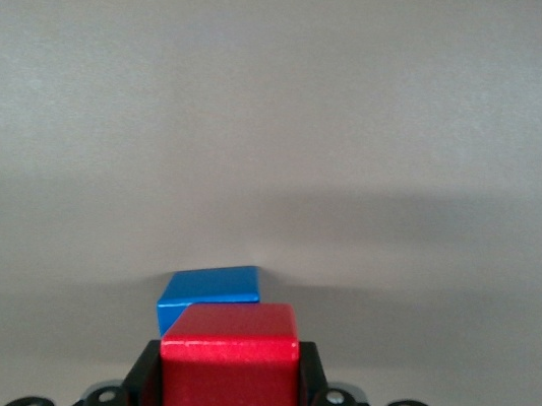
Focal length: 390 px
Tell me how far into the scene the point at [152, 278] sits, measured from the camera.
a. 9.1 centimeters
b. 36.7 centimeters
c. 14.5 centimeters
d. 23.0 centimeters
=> d. 23.0 centimeters
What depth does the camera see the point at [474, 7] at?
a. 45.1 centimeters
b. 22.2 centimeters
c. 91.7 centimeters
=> b. 22.2 centimeters
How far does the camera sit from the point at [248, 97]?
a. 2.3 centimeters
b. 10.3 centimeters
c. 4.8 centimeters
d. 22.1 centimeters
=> d. 22.1 centimeters
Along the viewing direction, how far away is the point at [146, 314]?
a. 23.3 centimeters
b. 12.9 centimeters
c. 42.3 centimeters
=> a. 23.3 centimeters
